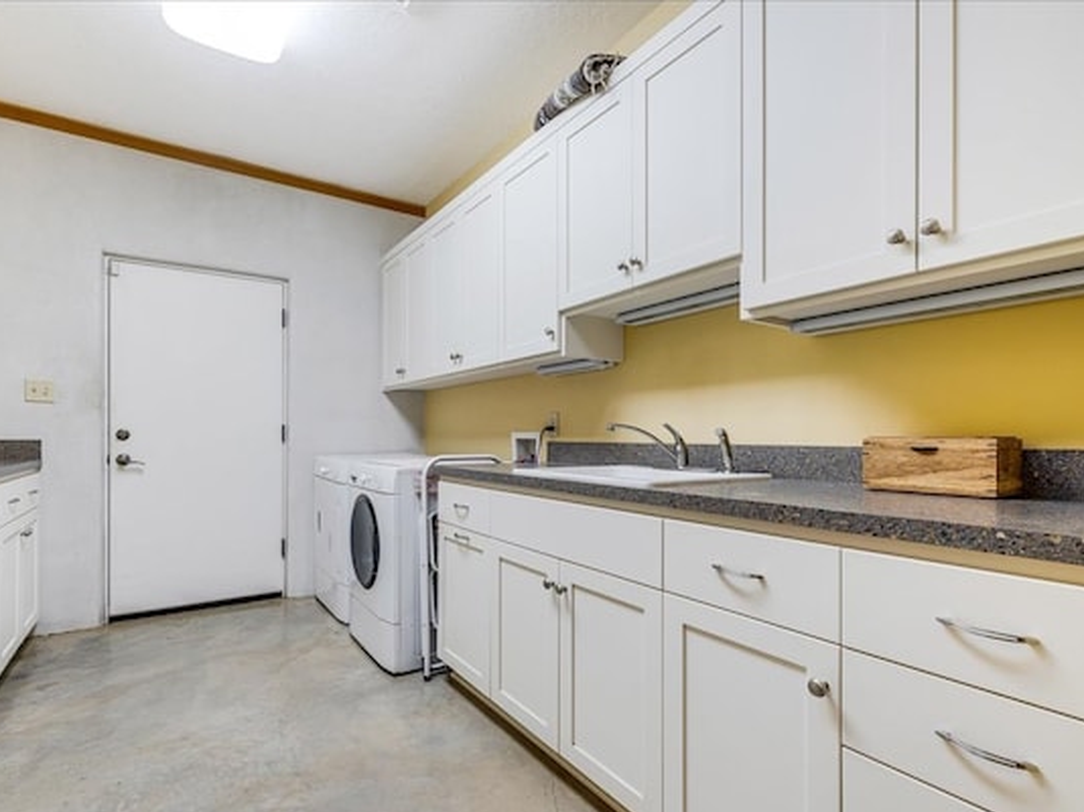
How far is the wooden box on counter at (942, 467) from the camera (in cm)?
118.9
